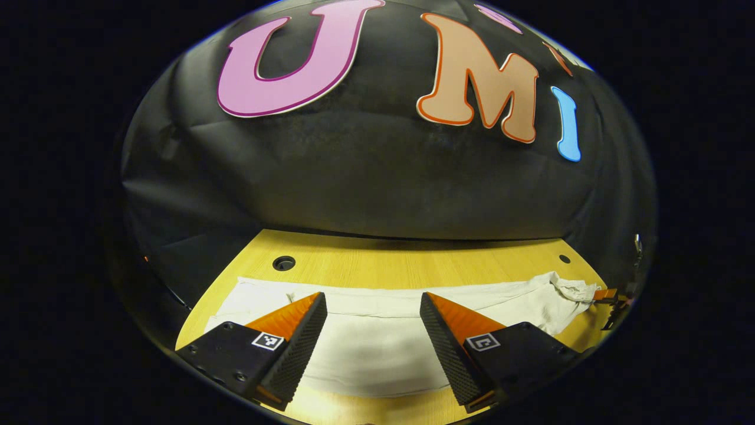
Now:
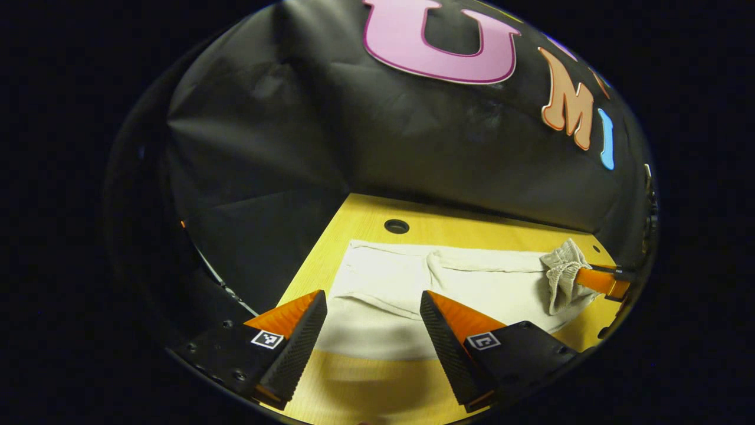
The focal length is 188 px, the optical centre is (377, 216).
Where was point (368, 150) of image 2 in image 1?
[246, 195]
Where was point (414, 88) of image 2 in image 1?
[254, 131]
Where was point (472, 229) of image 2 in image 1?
[365, 263]
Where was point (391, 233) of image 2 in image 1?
[275, 270]
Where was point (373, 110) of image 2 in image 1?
[233, 161]
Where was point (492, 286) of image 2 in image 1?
[346, 335]
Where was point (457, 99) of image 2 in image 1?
[294, 129]
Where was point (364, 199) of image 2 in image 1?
[270, 235]
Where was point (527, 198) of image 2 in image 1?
[436, 219]
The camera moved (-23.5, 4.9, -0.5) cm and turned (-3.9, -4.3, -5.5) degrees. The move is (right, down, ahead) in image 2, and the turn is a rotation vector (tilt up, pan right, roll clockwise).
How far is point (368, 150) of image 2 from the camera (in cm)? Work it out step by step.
Same point in image 1: (246, 195)
Lens distortion: too large to triangulate
Depth by eye ~ 35.9 cm
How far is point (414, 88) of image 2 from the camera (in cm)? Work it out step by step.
Same point in image 1: (254, 131)
Lens distortion: too large to triangulate
Depth by eye ~ 24.6 cm
